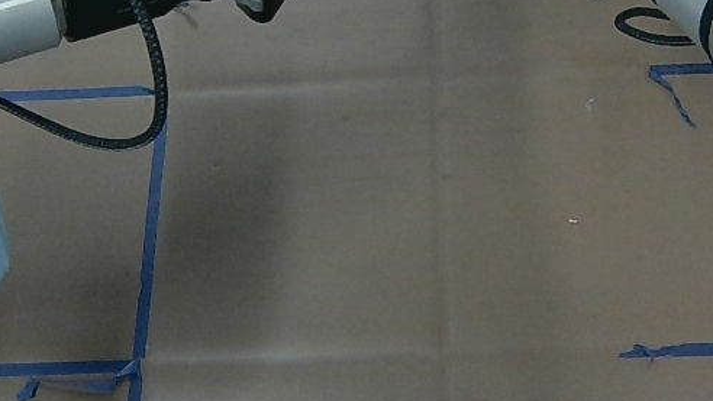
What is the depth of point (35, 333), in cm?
80.8
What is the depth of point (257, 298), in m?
0.811
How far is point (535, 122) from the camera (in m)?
0.863
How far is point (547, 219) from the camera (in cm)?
83.1
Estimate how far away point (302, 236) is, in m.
0.833
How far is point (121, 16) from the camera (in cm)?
52.7
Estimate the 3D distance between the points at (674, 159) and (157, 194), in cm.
43.5
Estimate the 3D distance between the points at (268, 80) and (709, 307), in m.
0.415
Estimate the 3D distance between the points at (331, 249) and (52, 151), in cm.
26.1
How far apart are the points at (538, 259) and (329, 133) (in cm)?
20.7
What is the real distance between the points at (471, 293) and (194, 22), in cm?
35.3
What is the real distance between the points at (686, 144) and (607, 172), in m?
0.073
